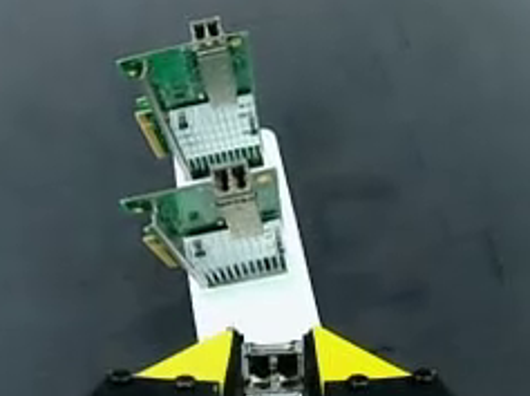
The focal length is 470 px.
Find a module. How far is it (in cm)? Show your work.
Location: (197, 117)
Endpoints: (137, 111), (254, 88)
Apparent size = √((254 - 137)² + (111 - 88)²) = 119 px
True size ≈ 6.5 cm
Depth = focal length · true size / apparent size = 470 · 6.5 / 119 = 25.7 cm
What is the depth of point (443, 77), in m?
0.39
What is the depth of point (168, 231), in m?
0.21
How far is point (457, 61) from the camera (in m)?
0.39
